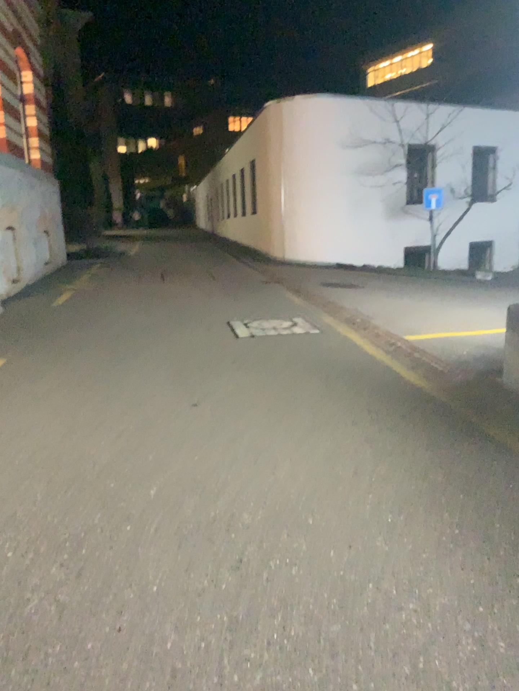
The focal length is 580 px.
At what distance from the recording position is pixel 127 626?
7.04ft

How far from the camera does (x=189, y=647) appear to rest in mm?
2045

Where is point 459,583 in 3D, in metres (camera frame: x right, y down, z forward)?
(0.83, 1.02, 2.40)

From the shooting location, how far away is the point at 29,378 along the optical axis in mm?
4992

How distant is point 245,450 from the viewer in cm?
369

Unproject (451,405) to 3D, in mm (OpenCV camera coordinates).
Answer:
(1483, 515, 4453)

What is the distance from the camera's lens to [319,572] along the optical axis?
8.08 ft

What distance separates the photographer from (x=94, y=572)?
2.47 m

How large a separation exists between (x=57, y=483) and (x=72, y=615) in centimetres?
118

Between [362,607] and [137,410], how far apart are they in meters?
2.53

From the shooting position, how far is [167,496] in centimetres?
312

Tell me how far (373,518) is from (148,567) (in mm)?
1120

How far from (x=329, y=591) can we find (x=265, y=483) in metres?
0.98

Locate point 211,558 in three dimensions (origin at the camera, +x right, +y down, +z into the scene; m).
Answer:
(-0.21, 0.98, 2.57)

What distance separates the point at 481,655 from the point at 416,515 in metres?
0.93

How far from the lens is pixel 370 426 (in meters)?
4.08

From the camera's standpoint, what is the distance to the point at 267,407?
14.5 feet
